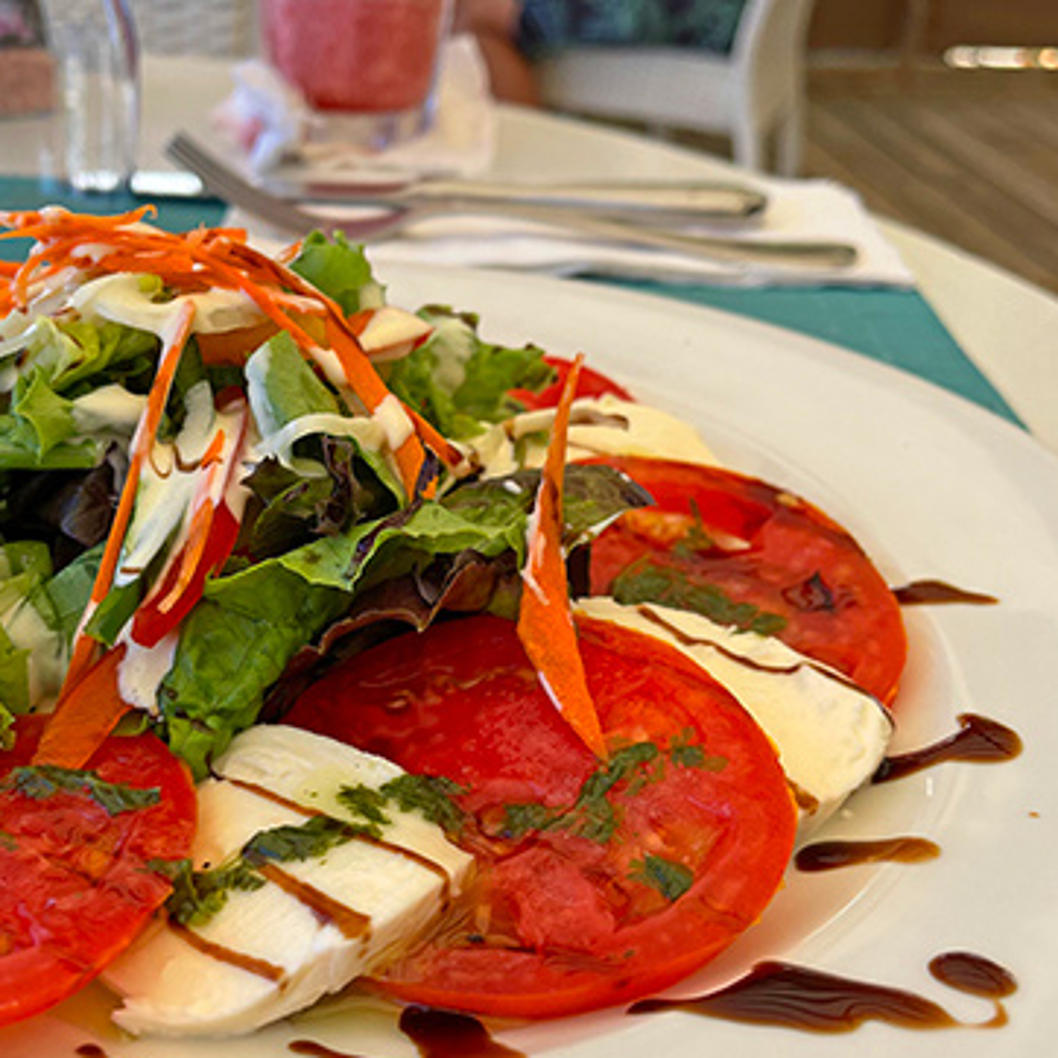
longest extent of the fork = 19 cm.
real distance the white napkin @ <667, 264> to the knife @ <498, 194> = 5 cm.
